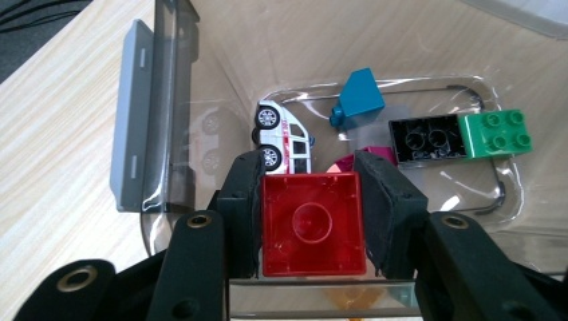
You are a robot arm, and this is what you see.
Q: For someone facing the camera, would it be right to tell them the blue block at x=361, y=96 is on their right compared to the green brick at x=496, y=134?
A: Yes.
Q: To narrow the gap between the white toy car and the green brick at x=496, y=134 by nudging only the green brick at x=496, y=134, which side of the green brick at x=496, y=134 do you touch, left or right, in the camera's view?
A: Right.
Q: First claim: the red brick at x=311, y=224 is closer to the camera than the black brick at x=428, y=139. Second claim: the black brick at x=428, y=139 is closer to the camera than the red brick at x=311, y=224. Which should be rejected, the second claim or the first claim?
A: The second claim.
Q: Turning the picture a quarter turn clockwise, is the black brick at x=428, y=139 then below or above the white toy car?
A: Below.
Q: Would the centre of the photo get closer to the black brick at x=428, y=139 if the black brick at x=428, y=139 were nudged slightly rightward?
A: No.
